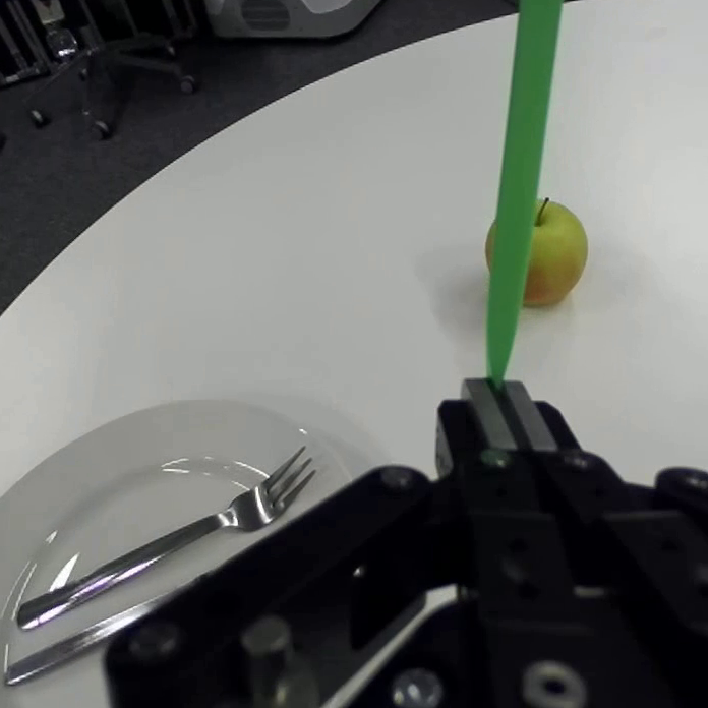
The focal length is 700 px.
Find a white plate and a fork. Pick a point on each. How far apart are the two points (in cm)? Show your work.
White plate: pixel (153, 471), depth ≈ 44.1 cm
Fork: pixel (257, 507), depth ≈ 40.2 cm
Difference in the image plane ≈ 7.3 cm
Depth difference = 44.1 - 40.2 = 3.9 cm
Straight-line distance = √(difference in the image plane² + depth difference²) = √(7.3² + 3.9²) = 8.3 cm
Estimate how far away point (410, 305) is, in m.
0.52
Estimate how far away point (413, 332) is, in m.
0.50
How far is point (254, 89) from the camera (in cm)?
247.3
